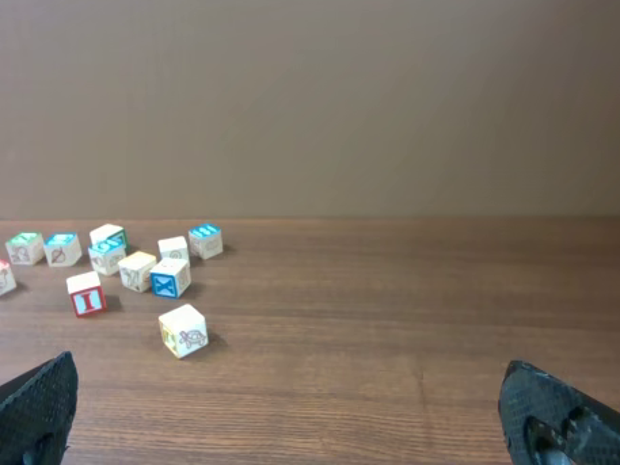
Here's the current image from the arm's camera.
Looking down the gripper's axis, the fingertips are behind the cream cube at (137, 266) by 33.2 cm.
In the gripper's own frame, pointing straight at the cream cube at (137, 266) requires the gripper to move down.
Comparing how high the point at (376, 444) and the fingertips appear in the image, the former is lower.
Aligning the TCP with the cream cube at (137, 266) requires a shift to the left.
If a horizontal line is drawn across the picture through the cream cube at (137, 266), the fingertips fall below it.
